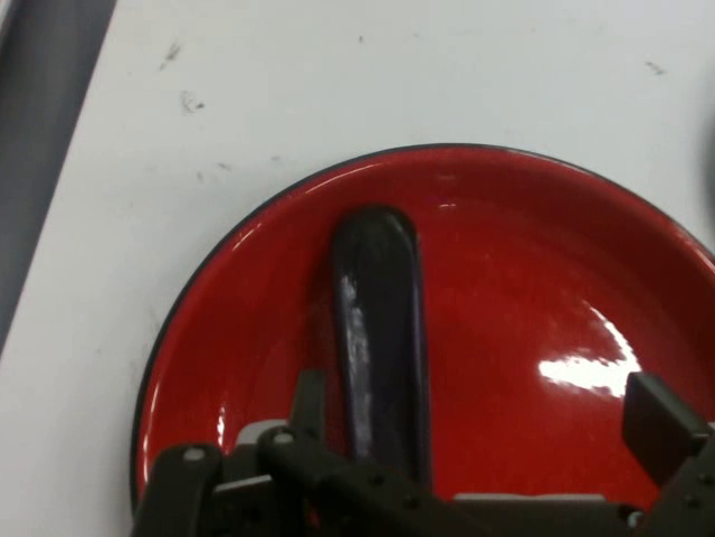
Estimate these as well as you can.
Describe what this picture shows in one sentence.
A robot gripper is positioned over a shiny round dish that holds a long, dark, glossy object, all on a scuffed white surface.
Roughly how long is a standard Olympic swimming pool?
50 metres
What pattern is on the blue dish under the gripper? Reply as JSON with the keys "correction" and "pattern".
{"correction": "The dish is red with a dark rim, not blue.", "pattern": "none, it is plain"}
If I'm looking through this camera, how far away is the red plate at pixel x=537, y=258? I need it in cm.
approximately 30.6 cm
